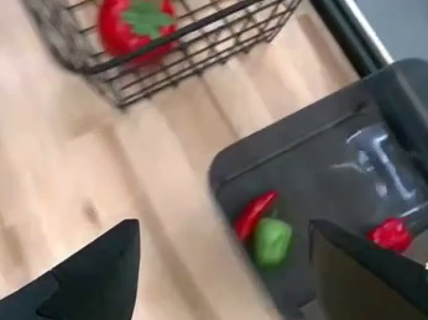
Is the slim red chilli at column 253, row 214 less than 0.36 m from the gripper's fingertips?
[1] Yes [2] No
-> [1]
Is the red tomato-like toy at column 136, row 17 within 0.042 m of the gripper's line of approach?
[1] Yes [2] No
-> [2]
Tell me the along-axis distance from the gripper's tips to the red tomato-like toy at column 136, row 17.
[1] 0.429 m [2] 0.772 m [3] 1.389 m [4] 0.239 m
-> [4]
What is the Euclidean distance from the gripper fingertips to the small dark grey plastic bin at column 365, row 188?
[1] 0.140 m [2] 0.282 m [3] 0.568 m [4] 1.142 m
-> [2]
